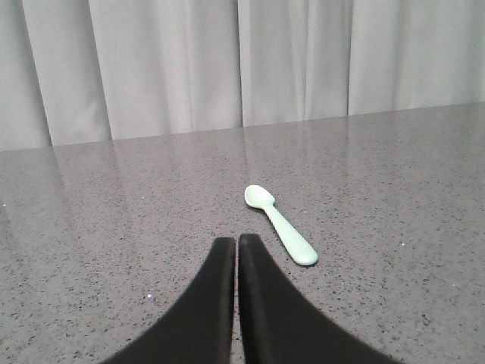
* **L/R offset to the spoon located at [282, 226]:** 52mm right
